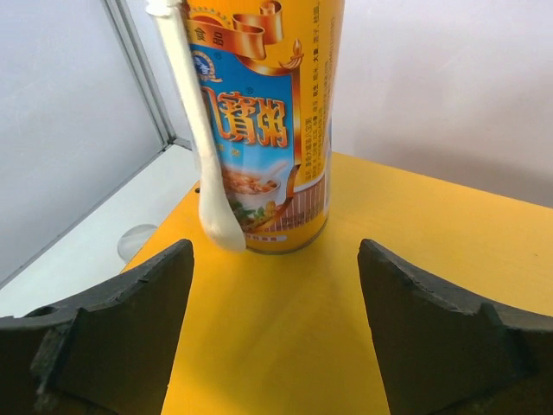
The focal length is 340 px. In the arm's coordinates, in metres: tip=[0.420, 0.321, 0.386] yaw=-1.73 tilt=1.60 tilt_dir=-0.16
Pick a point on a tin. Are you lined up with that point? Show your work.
Tin: pixel (263, 55)
Spot straight below the gripper: (280, 281)
Error right in the image ≈ 0.003 m
Error up in the image ≈ 0.015 m
Image right, in the arm's axes = (cos(yaw), sin(yaw)) = (cos(-1.73), sin(-1.73)) = (-0.159, -0.987)
Image up, in the arm's axes = (-sin(yaw), cos(yaw)) = (0.987, -0.159)
Move = error right · image right + error up · image up = 0.003 · (-0.159, -0.987) + 0.015 · (0.987, -0.159) = (0.014, -0.005) m
Goal = tip + move = (0.420, 0.321) + (0.014, -0.005) = (0.434, 0.316) m
Distance to move = √(0.014² + (-0.005)²) = 0.015 m
Lined up (within 0.02 m)? 0.015 < 0.02, so yes
